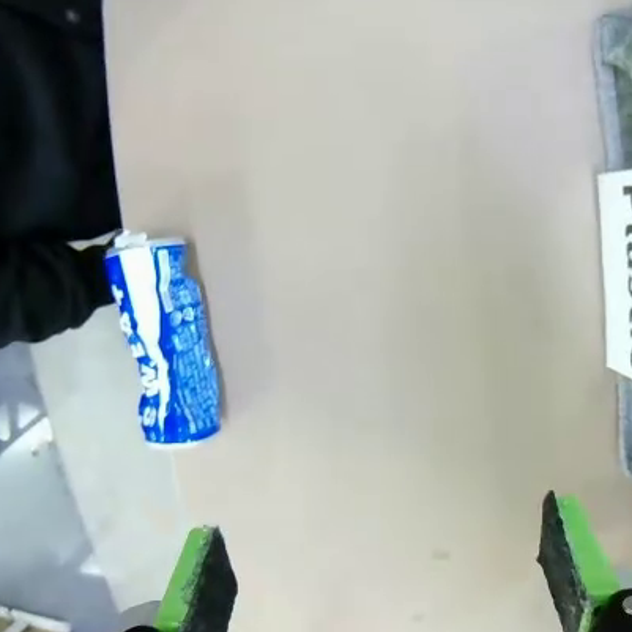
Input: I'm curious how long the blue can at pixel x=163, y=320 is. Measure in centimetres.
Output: Roughly 13.0 cm at its longest.
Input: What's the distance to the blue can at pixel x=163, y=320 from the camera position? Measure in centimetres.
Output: It's 31.9 cm away.
